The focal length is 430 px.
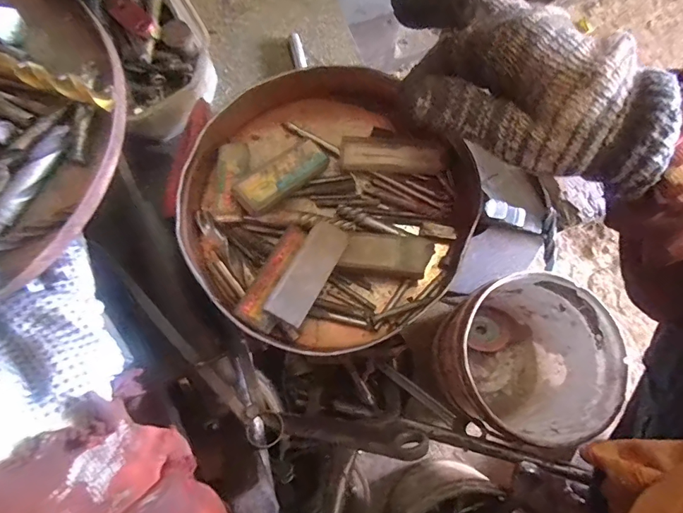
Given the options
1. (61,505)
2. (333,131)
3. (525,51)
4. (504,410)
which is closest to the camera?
(61,505)

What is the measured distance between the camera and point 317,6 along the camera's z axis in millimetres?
426

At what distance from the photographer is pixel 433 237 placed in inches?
12.63

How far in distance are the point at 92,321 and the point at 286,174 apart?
0.158m

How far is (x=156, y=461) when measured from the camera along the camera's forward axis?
22.5cm

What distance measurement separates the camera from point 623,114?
0.726 feet

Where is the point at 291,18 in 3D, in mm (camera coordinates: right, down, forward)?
(-50, -237, 426)

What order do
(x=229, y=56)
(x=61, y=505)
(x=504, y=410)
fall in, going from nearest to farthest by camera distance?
(x=61, y=505) < (x=229, y=56) < (x=504, y=410)

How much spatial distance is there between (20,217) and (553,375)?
25.34 inches

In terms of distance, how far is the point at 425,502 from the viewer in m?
0.485

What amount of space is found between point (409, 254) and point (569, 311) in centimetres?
37.4

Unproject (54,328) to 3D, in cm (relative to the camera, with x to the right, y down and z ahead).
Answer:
(-15.2, 3.8, 22.7)

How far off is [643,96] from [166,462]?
315mm

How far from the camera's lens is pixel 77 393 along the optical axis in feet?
0.691

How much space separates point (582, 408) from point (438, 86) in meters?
0.462

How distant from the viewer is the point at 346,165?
0.336 m

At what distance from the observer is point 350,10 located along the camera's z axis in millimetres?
572

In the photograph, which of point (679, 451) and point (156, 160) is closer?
point (679, 451)

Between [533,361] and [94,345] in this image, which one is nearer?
[94,345]

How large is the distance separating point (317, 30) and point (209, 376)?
33.9cm

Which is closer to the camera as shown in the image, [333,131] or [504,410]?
[333,131]

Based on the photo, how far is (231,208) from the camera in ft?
1.004

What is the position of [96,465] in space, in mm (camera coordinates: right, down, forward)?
(-116, 98, 202)
